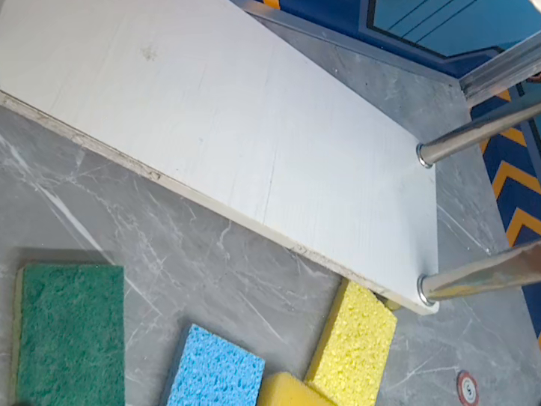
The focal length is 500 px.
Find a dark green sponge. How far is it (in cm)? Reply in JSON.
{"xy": [68, 355], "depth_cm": 33.9}
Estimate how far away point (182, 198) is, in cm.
46.0
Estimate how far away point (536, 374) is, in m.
0.72
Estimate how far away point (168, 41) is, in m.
0.43
